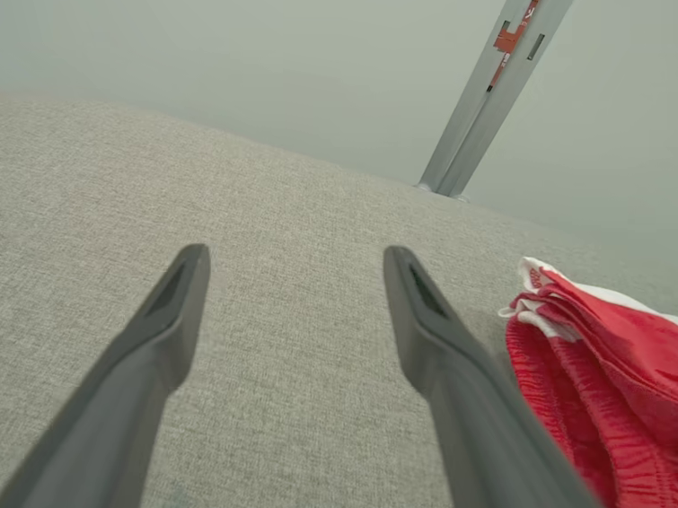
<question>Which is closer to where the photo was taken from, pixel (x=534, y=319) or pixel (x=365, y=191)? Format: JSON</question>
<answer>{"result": "pixel (x=534, y=319)"}</answer>
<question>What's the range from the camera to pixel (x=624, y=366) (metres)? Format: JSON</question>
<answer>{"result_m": 0.188}</answer>
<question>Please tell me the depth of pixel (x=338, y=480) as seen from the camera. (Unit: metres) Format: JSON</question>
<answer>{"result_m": 0.180}</answer>
